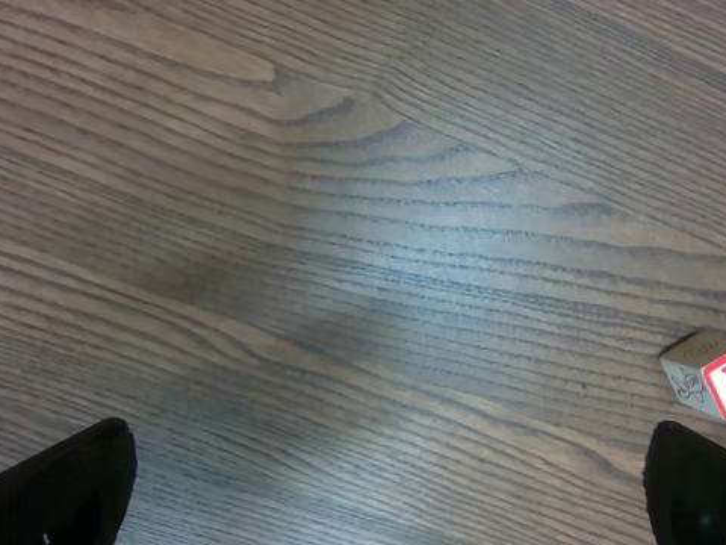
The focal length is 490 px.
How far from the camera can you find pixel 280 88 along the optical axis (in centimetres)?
24.0

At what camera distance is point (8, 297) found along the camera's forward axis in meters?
0.232

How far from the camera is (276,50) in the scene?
9.41 inches

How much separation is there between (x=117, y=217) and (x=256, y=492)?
0.149m

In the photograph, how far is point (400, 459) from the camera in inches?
9.79

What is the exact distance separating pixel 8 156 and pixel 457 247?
21.6 centimetres

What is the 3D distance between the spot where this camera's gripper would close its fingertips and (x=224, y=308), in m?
0.161

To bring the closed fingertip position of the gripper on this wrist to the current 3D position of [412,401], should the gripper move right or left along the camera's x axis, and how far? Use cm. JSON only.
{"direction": "right", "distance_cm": 2.2}

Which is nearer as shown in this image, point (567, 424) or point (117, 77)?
point (117, 77)

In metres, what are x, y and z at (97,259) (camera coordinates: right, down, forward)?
(-0.124, -0.006, 0.235)

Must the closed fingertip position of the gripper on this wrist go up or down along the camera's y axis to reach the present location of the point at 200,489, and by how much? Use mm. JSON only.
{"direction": "down", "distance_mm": 72}

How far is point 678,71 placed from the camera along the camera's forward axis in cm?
25.6

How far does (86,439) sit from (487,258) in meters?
0.203

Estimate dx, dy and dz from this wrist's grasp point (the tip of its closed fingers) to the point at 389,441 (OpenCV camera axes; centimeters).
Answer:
(1.1, 5.1, 15.3)

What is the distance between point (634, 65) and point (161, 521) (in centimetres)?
33.5

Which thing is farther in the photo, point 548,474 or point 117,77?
point 548,474

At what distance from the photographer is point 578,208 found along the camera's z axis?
253 mm

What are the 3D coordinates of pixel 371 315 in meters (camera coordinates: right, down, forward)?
(0.004, 0.021, 0.246)

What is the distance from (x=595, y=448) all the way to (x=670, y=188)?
5.76 inches

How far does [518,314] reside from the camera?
252mm

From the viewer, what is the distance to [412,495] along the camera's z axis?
0.819 ft

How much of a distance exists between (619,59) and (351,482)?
0.260 meters

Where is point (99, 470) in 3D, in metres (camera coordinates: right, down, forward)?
(-0.045, 0.033, 0.084)

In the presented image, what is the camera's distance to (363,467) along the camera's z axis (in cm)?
24.7
